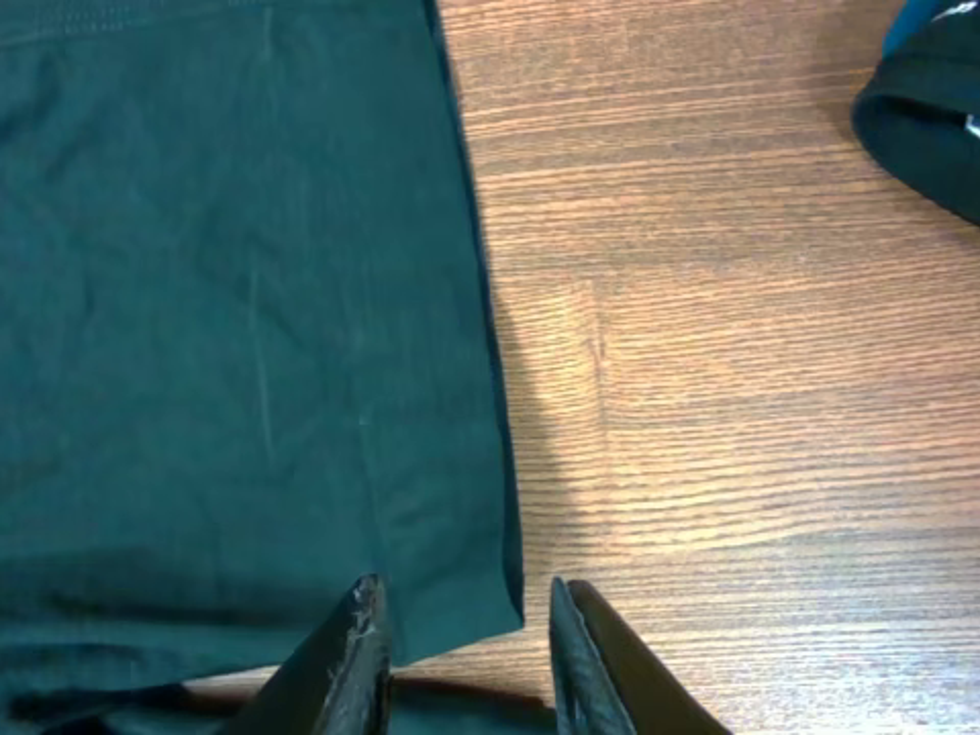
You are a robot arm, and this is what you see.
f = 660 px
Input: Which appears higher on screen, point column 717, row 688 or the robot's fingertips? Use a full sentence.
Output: The robot's fingertips are higher in the photo.
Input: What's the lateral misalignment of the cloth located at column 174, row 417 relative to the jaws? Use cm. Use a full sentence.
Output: To line the gripper up with the cloth located at column 174, row 417, it needs to move 12 cm to the left.
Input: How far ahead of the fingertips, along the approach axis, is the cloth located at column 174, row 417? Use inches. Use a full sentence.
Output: Counting only the direction the gripper points, the cloth located at column 174, row 417 is ahead of the jaw tips by 6 in.
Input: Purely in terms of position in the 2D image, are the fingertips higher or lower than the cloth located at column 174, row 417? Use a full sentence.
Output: The fingertips are lower in the 2D image.
